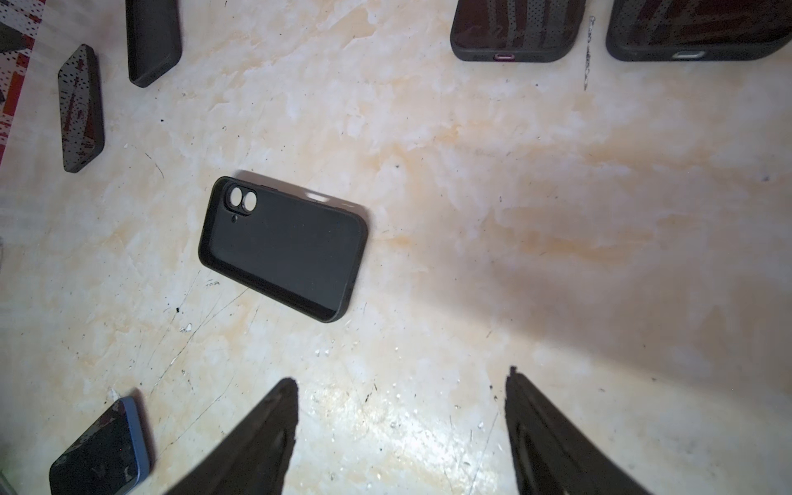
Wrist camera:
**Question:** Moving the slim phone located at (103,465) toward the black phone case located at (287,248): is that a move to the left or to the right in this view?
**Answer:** right

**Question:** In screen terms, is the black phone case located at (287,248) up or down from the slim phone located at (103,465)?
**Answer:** up

